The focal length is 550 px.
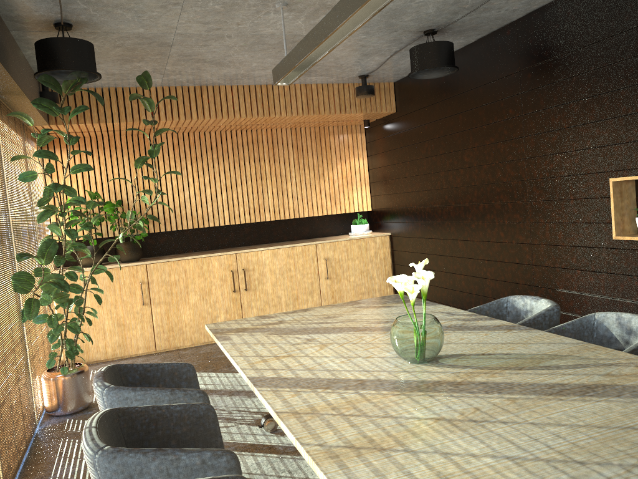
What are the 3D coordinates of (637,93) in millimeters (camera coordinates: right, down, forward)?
(2523, -1157, 4374)

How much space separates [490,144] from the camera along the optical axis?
242 inches

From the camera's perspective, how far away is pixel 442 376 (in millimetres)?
2745

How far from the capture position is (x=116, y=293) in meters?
7.39

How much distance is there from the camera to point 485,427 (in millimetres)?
2111

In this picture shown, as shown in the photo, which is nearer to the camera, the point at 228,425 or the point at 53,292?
the point at 228,425

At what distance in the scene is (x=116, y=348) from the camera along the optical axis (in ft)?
24.3

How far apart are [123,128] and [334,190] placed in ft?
11.1

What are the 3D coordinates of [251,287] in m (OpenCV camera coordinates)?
(-0.98, 0.69, 8.00)

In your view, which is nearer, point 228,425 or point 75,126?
point 228,425

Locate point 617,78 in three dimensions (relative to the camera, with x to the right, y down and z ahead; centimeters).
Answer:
(245, -132, 454)

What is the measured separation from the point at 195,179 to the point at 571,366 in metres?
6.55

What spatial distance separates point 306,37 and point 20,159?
12.1 ft

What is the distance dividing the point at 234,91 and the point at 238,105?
0.60 ft

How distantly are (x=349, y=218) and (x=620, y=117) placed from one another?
524cm

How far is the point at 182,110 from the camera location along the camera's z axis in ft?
23.3

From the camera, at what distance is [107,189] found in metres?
7.88

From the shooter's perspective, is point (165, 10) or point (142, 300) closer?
point (165, 10)

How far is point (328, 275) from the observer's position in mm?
8394

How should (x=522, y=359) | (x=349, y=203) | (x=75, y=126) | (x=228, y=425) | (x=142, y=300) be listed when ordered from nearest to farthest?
(x=522, y=359) < (x=228, y=425) < (x=75, y=126) < (x=142, y=300) < (x=349, y=203)

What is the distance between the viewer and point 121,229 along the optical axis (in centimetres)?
771

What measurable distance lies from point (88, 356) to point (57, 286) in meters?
3.07

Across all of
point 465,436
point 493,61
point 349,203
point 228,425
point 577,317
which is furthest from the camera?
point 349,203
